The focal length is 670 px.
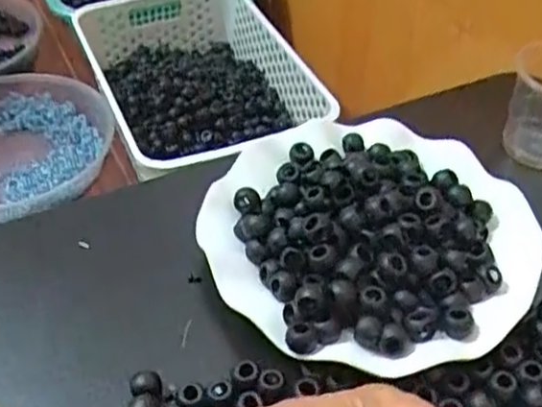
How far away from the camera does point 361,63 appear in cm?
72.4

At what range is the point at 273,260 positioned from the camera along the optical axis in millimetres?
356

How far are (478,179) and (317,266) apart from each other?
120mm

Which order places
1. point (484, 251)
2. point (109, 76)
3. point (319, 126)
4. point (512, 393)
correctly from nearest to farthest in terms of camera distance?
point (512, 393), point (484, 251), point (319, 126), point (109, 76)

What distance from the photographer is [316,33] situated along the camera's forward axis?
874 mm

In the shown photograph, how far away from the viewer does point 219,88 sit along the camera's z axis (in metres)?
0.700

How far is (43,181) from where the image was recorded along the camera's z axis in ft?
2.365

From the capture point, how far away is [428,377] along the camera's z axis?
12.74 inches

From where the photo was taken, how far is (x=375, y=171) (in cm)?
37.6

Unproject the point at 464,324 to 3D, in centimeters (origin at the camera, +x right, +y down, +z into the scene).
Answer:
(9.5, 6.0, 33.5)

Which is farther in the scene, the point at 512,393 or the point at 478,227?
the point at 478,227

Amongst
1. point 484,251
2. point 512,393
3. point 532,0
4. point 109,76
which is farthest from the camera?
point 109,76

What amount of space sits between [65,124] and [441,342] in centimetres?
59.2

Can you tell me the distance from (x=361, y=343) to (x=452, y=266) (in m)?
0.065

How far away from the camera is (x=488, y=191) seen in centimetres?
39.4

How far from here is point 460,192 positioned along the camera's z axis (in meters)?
0.383

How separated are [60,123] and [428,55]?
1.410 feet

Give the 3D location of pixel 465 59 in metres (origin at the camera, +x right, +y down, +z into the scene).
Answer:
(0.209, -0.154, 0.731)

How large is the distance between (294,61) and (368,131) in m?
0.268

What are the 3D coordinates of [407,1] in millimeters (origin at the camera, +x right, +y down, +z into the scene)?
(132, -196, 660)

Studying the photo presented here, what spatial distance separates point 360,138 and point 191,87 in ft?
1.013

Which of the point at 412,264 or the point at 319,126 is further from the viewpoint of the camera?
the point at 319,126
